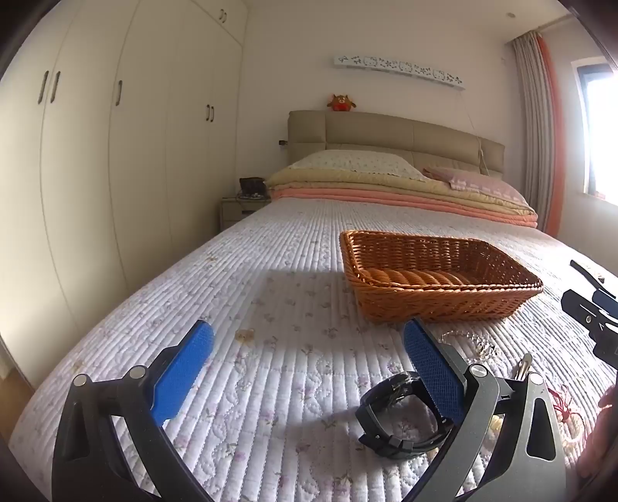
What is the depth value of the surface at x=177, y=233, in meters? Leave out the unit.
1.26
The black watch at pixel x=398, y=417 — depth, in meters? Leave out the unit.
0.14
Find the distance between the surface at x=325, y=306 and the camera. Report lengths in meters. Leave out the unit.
0.29
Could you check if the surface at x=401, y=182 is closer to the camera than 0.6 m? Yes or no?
No
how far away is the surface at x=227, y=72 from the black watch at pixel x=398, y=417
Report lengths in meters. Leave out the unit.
2.18
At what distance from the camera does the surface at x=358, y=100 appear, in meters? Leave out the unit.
1.62
